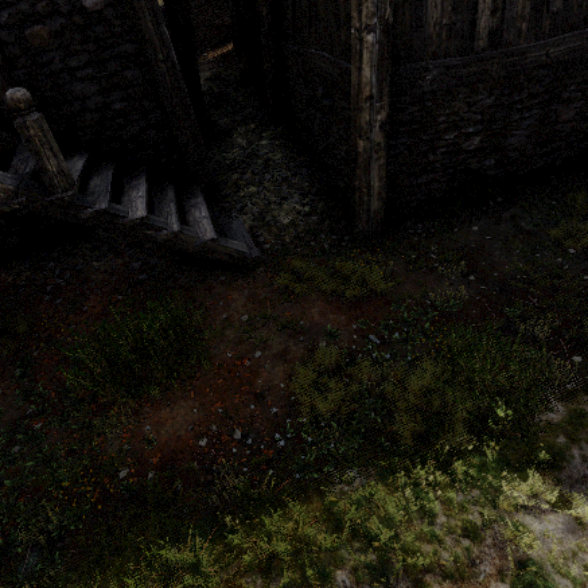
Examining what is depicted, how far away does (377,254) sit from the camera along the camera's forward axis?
7.11 m

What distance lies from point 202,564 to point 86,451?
2019 mm

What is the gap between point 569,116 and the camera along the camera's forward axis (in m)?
7.40

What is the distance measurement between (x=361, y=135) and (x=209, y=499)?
5.21 metres

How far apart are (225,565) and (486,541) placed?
223 centimetres

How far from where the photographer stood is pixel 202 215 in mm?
7416

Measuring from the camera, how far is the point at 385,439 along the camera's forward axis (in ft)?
15.4

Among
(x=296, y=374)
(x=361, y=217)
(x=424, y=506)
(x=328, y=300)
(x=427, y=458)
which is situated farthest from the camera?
(x=361, y=217)

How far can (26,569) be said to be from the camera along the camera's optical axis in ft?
13.6

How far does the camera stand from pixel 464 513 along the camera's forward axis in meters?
3.89

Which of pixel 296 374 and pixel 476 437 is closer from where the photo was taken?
pixel 476 437

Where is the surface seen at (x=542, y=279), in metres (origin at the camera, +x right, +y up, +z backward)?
(3.60, 0.23, -6.23)

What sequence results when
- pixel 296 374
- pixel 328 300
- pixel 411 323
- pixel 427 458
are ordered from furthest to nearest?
pixel 328 300, pixel 411 323, pixel 296 374, pixel 427 458

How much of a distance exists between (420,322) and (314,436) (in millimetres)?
2236

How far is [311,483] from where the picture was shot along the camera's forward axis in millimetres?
4298

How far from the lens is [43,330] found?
680cm

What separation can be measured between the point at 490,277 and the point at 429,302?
1.06 meters

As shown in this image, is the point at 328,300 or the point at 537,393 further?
the point at 328,300

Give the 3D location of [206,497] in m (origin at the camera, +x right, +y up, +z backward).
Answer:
(-0.88, -2.04, -4.42)

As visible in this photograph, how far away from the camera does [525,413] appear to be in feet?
14.9

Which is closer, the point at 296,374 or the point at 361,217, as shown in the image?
the point at 296,374

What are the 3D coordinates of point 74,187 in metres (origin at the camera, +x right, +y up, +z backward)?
(-3.06, 1.49, -5.95)

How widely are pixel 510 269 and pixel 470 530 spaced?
13.0 feet
